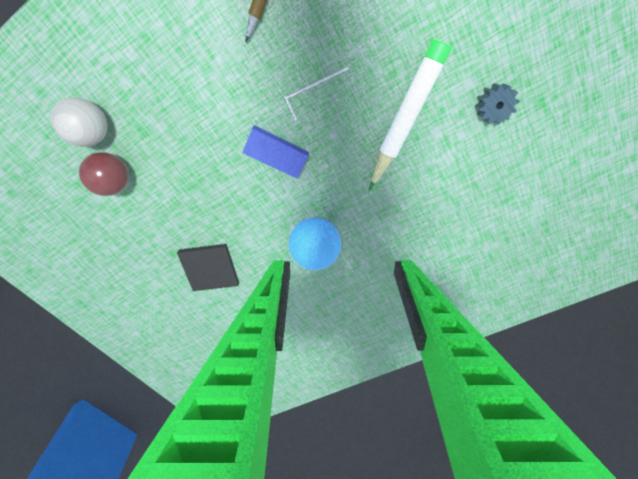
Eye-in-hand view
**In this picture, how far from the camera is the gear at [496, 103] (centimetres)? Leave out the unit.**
32.3

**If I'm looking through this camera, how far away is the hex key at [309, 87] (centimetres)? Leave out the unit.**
32.5

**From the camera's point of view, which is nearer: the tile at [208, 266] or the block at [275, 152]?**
block

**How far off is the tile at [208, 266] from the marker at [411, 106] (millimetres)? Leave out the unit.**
284

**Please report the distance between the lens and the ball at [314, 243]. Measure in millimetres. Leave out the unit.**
356

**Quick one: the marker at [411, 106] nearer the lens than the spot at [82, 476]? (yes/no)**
yes

